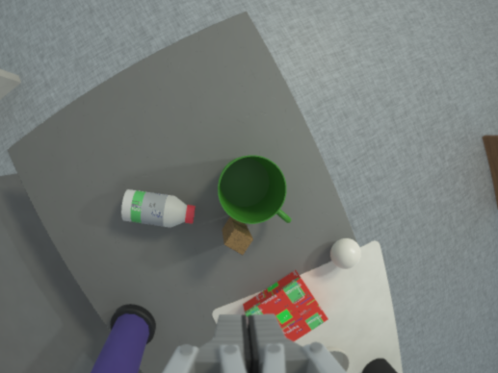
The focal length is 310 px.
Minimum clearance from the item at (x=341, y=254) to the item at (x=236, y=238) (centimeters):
15.9
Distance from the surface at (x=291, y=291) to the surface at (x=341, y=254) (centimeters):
11.0
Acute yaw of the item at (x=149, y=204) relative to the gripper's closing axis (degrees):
8
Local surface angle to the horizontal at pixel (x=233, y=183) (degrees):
0
